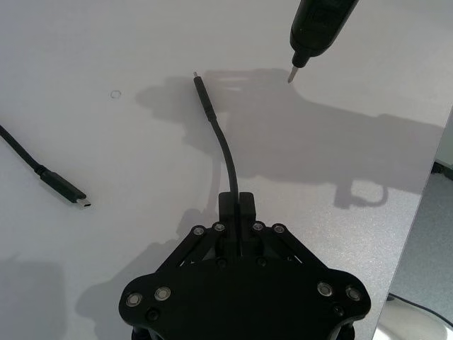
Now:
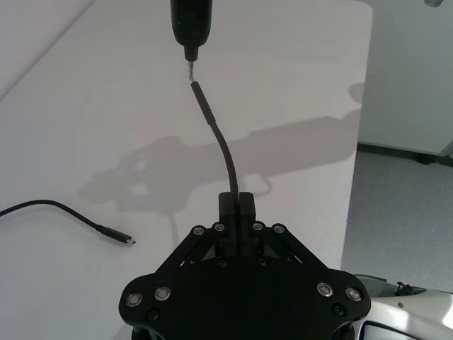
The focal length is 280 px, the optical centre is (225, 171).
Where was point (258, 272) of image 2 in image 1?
on the gripper
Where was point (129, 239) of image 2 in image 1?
[82, 198]
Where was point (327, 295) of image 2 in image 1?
on the gripper
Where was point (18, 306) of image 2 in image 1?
out of view
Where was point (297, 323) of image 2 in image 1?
on the gripper
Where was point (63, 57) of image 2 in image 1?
out of view
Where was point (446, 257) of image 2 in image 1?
[415, 267]
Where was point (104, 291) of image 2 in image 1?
[24, 269]
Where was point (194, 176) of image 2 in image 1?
[200, 127]
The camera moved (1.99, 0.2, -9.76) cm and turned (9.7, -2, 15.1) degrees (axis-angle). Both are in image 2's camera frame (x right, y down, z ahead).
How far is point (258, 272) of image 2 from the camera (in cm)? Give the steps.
In image 1: it moves with the camera, so can't triangulate
Estimated depth ≈ 11.4 cm
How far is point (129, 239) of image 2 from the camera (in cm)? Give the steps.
In image 1: (82, 198)
Lens distortion: small
With the camera's turn undone = (82, 198) rotated by (-9.7, 2, -15.1) degrees = (107, 282)
Shift in y = 282 - 239 = 43 px
Pixels from centre = 282 - 171 = 111 px
Depth = (focal length * move down - pixels from centre * move ahead) / shift = (280 * 0.2 - 111 * (-9.76)) / 43 = (56 - (-1083.36)) / 43 = 1139.36 / 43 = 26.5 cm
